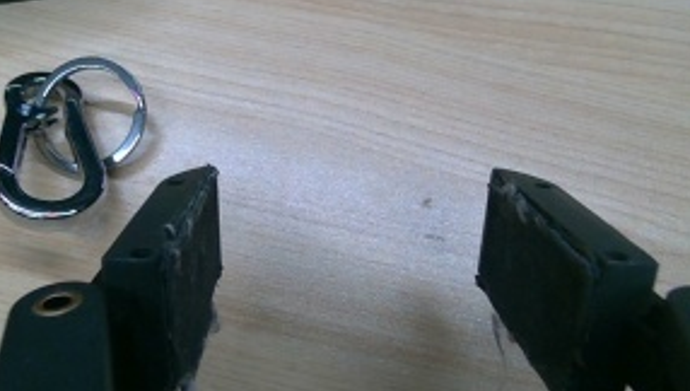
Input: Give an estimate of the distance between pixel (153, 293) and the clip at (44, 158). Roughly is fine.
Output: 0.08 m
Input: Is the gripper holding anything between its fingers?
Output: No, nothing
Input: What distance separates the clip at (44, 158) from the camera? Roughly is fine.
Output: 0.13 m
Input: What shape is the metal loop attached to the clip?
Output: A round ring
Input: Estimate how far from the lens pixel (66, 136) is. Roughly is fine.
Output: 0.12 m
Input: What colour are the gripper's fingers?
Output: The gripper's fingers are black.
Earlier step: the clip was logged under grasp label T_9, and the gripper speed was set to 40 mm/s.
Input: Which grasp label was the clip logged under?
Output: T_9
